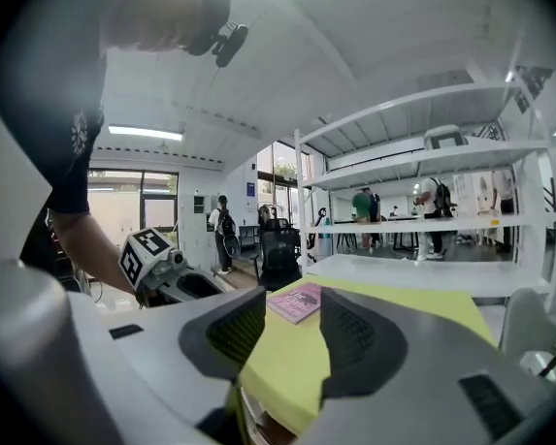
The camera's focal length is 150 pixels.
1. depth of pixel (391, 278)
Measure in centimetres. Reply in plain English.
Looking through the camera, pixel (391, 278) is about 84 centimetres away.
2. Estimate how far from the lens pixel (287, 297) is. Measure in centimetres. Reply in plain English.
The camera sees pixel (287, 297) at a depth of 54 centimetres.
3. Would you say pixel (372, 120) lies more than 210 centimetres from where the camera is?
No
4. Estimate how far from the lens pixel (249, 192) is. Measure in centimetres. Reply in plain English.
Measured from the camera, pixel (249, 192) is 493 centimetres away.
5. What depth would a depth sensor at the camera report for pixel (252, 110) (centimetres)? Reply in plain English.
The distance from the camera to pixel (252, 110) is 203 centimetres.
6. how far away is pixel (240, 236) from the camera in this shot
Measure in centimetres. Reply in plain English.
From where the picture was taken, pixel (240, 236) is about 448 centimetres away.
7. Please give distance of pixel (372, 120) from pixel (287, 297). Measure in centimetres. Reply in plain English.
Pixel (372, 120) and pixel (287, 297) are 134 centimetres apart.
